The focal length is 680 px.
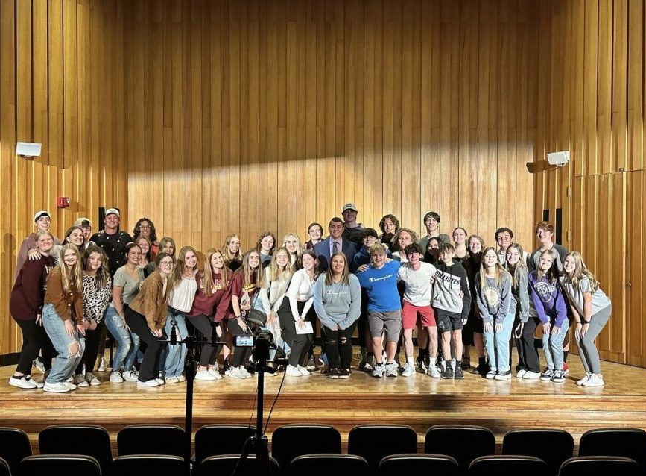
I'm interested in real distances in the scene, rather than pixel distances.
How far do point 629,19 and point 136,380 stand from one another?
759 cm

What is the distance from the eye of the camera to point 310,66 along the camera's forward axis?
10.9 m

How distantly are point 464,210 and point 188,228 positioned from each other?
14.5 ft

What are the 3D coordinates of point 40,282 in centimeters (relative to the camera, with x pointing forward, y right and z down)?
(694, -290, 46)

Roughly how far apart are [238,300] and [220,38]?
5.23 meters

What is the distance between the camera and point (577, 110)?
9698mm

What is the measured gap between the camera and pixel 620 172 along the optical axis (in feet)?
29.4

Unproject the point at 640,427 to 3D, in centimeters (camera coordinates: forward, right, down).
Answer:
(638, 300, 179)

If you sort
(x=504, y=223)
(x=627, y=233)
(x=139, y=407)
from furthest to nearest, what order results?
(x=504, y=223), (x=627, y=233), (x=139, y=407)

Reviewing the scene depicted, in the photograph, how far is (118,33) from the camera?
1073cm

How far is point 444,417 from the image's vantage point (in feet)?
21.0

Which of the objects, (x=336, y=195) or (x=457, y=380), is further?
(x=336, y=195)

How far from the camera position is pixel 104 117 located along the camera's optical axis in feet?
34.1

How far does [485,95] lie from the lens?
10.8 metres

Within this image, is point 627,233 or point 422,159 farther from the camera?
point 422,159

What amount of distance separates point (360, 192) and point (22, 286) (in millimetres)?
5521

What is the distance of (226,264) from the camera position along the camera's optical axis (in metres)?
7.81

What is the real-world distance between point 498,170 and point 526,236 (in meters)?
1.13

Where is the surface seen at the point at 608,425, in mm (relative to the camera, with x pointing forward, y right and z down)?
(6353, 2686, 1764)

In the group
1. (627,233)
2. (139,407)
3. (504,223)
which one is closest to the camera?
(139,407)

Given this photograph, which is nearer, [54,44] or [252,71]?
[54,44]

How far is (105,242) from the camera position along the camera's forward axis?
822 cm

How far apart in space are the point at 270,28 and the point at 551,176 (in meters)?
5.00
